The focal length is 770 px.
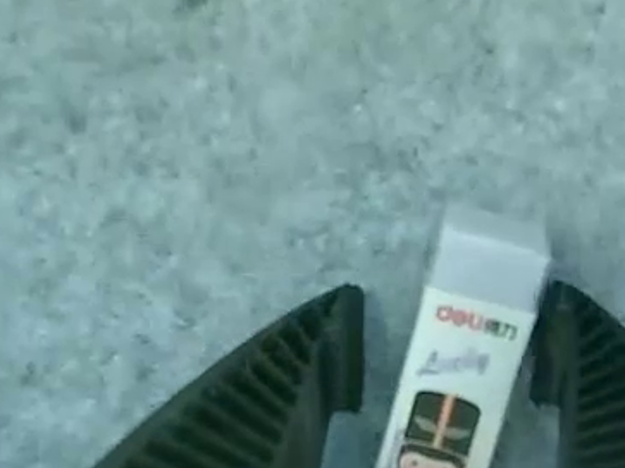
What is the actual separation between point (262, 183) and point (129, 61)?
0.093 ft

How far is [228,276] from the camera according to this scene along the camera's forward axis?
0.434 ft

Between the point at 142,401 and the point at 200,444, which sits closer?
the point at 200,444

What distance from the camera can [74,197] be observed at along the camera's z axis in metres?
0.134

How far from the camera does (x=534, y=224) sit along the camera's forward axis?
11.6cm

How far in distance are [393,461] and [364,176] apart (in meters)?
0.043

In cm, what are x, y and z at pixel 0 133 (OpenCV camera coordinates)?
(-5.0, -1.7, 13.4)

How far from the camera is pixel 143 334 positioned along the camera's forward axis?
13.8 centimetres

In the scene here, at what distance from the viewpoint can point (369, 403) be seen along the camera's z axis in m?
0.133

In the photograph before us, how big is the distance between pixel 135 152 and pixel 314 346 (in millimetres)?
45

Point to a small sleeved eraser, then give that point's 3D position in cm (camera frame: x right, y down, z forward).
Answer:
(467, 379), at (2.2, 2.1, 11.0)

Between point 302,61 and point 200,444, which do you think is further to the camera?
point 302,61

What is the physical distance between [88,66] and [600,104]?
3.16 inches

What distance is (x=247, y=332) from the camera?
13.4cm

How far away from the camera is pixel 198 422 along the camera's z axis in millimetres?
101

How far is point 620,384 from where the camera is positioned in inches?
3.89

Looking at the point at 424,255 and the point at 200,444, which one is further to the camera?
the point at 424,255

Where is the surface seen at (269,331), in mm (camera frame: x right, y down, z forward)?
(-6, 14, 115)
